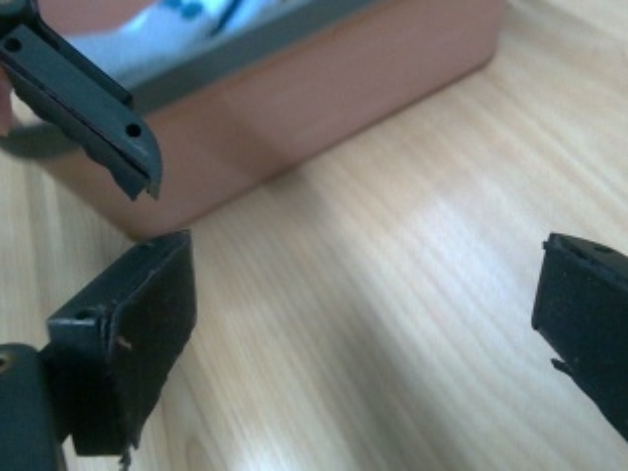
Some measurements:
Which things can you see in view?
I can see a wood-grain surface, a pinkish container with a grey rim, something pale with blue markings inside it, dark gripper fingers and a dark jagged-edged piece at the upper left.
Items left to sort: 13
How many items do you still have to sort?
13 items
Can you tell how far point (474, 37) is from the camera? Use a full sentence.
In camera coordinates, point (474, 37) has a depth of 9 inches.
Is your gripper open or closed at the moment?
It is open, with a wide gap between the dark fingers.
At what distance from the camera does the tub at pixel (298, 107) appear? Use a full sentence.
The tub at pixel (298, 107) appears at a camera distance of 8 inches.
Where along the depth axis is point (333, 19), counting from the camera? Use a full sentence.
From the lens, point (333, 19) is about 7 inches away.
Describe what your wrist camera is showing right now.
I see a light wood-grain surface with a pinkish container with a grey rim at the top, holding something pale with blue markings. Dark gripper parts show at the left and right edges, and another dark, jagged-edged piece reaches in from the upper left.
